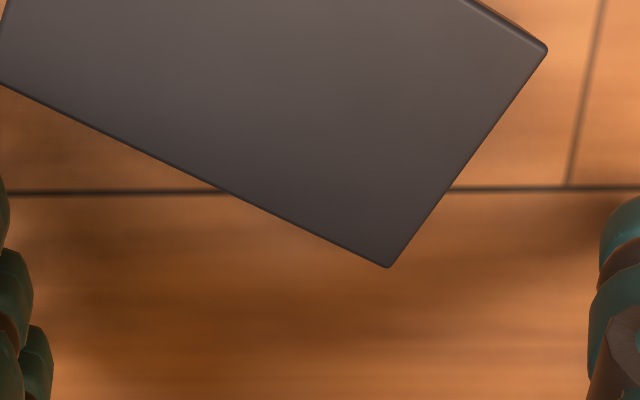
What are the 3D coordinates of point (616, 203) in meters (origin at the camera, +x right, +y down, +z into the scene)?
(0.097, 0.001, 0.199)

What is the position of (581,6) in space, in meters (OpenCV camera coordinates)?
(0.073, -0.054, 0.170)

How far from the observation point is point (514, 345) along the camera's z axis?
0.226 m

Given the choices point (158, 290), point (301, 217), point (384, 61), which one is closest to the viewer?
point (384, 61)

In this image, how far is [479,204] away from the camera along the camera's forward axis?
19.9 cm

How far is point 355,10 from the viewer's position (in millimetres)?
144

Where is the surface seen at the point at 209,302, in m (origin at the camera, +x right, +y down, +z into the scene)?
(-0.039, 0.036, 0.217)

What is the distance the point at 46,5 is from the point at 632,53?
15.8cm

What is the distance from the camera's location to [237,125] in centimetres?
15.7

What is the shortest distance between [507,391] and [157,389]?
0.445 feet

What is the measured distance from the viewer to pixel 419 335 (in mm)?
224

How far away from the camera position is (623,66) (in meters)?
0.178

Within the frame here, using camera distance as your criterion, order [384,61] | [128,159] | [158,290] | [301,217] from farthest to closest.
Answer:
1. [158,290]
2. [128,159]
3. [301,217]
4. [384,61]

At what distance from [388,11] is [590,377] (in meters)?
0.094

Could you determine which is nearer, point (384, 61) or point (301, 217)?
point (384, 61)

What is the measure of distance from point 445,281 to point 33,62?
0.144m

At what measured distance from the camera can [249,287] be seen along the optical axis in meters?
0.214

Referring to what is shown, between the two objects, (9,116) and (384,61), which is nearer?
(384,61)

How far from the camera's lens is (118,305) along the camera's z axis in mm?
217

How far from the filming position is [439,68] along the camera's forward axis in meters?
0.151

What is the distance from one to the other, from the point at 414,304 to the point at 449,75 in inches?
3.73

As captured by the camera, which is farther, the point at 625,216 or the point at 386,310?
the point at 386,310

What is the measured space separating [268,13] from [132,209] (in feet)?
0.287
